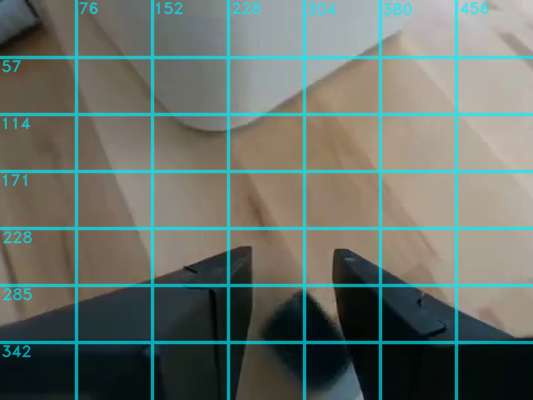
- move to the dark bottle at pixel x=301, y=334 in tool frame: 0 cm to the right; 2 cm down; 1 cm back.
